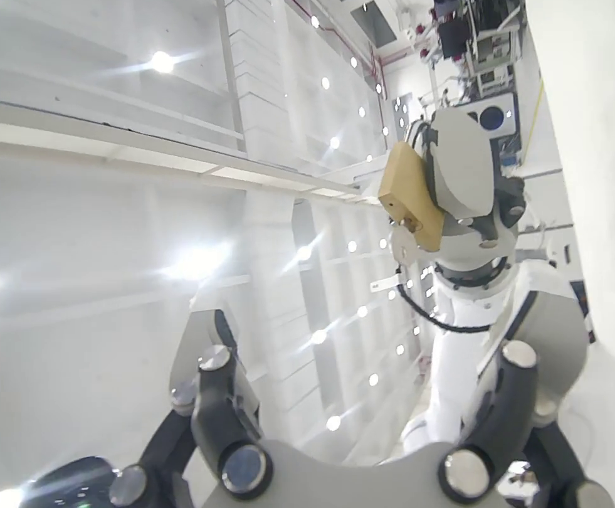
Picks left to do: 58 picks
Q: Which is the more faraway one, the point at (x=165, y=199) or the point at (x=411, y=195)? Answer in a sentence.
A: Of the pair the point at (x=165, y=199) and the point at (x=411, y=195), the one farther out is the point at (x=165, y=199).
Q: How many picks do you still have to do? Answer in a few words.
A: 58 picks
Q: What's the straight distance from the point at (x=411, y=195) over to the point at (x=165, y=199) (cm)? Roughly is fine. Answer in a sentence.
A: The direct distance between the point at (x=411, y=195) and the point at (x=165, y=199) works out to 357 cm.
Q: Checking: how far is the point at (x=146, y=107) from my camera right now (cm)? Roughly is fine. Answer in a sentence.
A: The point at (x=146, y=107) has a depth from the camera of 318 cm.
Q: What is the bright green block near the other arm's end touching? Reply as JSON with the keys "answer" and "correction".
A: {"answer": "the grey end of the other robot arm", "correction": "the block is tan, not bright green"}
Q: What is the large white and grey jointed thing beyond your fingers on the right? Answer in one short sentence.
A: It is another robot arm.
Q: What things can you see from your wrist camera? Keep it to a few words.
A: Gripper fingers, robot arm, tan block, cable, bright lights
